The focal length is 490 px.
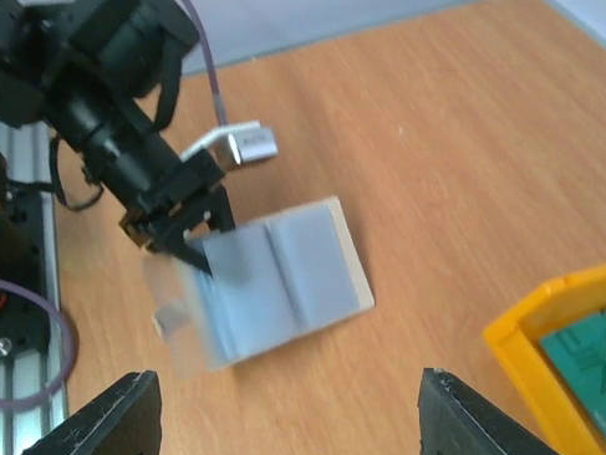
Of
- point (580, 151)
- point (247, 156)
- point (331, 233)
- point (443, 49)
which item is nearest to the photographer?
point (247, 156)

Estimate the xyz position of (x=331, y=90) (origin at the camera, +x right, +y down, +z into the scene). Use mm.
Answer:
(35, -172, 612)

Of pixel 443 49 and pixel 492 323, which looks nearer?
pixel 492 323

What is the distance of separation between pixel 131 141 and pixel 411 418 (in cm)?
29.4

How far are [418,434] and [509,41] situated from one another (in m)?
0.526

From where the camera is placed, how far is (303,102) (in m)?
0.600

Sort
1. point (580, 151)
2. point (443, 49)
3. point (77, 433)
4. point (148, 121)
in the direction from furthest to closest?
point (443, 49) > point (580, 151) > point (148, 121) > point (77, 433)

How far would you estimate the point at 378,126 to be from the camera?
570 millimetres

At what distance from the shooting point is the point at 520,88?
0.597m

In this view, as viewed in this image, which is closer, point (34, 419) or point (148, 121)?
point (148, 121)

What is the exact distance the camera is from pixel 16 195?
51.6 centimetres

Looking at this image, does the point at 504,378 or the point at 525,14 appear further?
the point at 525,14

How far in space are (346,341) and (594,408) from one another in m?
0.190

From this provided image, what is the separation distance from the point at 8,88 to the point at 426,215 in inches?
14.59

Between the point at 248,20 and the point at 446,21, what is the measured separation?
28.1cm

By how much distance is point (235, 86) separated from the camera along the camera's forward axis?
0.624 metres

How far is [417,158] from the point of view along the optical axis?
1.765ft

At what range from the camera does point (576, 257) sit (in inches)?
17.96

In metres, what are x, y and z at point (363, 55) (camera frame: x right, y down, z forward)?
(0.081, -0.229, 0.651)

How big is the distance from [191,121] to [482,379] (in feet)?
1.390

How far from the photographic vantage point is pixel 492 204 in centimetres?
49.6

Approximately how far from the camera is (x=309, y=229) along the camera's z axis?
0.421 meters

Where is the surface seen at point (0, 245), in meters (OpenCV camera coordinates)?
(-0.259, 0.015, 0.408)
